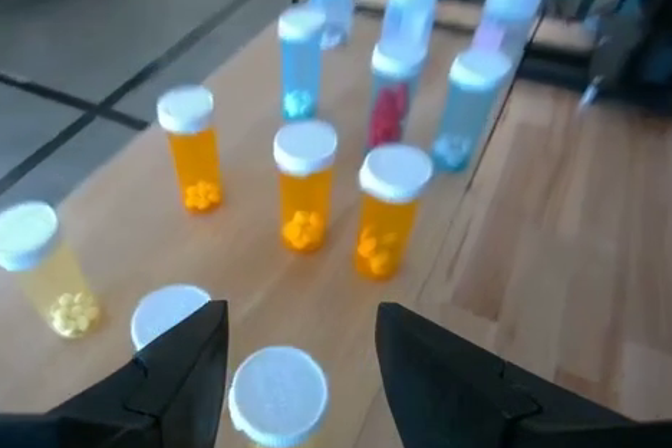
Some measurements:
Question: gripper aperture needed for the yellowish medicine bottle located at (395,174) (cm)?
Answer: about 2.4 centimetres

